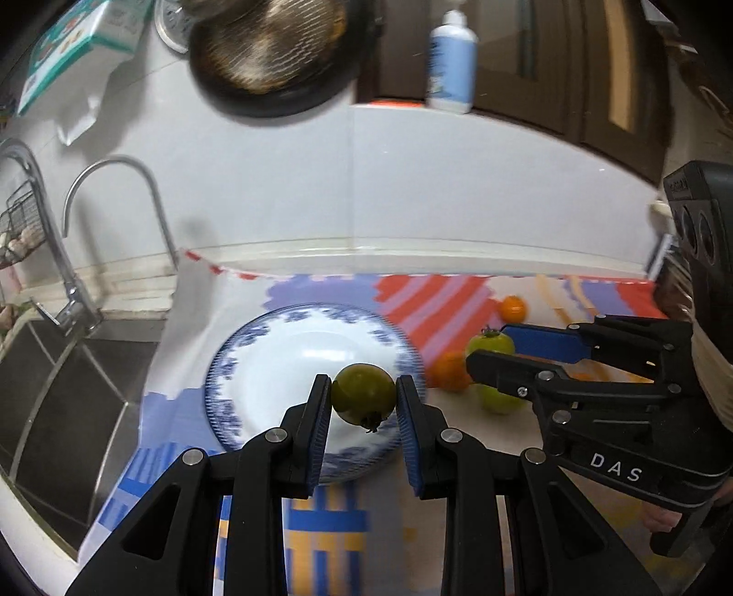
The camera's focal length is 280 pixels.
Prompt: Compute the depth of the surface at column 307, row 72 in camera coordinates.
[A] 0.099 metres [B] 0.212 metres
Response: [B] 0.212 metres

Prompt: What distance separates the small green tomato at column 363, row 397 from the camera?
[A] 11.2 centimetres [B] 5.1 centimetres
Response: [A] 11.2 centimetres

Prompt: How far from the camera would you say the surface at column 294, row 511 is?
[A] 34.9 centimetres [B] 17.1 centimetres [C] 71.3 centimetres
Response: [B] 17.1 centimetres

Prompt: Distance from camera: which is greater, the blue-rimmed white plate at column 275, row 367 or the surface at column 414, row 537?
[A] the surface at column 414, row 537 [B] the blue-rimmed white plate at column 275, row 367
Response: [B] the blue-rimmed white plate at column 275, row 367

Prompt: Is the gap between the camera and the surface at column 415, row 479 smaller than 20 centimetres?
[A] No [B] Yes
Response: [B] Yes

